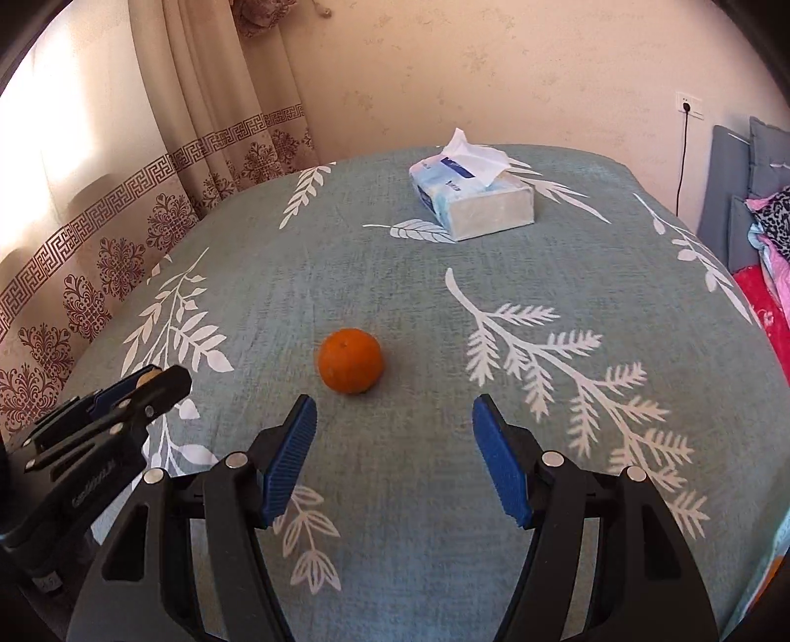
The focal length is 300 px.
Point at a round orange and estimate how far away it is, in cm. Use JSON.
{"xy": [349, 359], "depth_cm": 17.0}
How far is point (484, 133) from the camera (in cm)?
86.1
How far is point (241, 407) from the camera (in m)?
0.193
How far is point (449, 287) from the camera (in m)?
0.231
